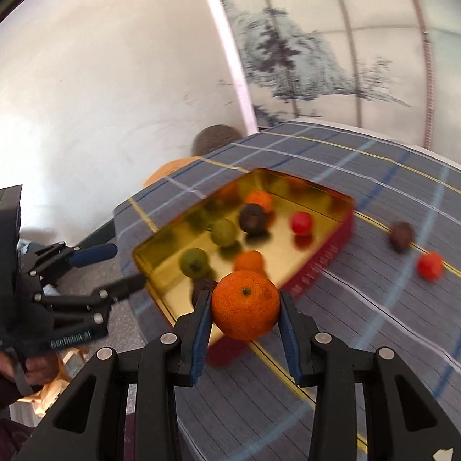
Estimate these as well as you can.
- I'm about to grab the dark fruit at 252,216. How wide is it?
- 36 mm
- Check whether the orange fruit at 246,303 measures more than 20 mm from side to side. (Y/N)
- Y
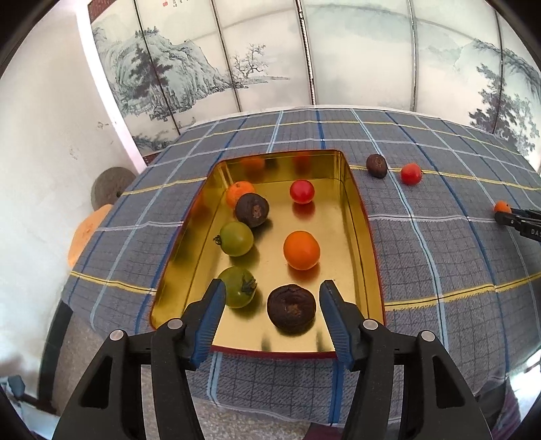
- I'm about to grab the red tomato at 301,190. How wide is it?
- 30 mm
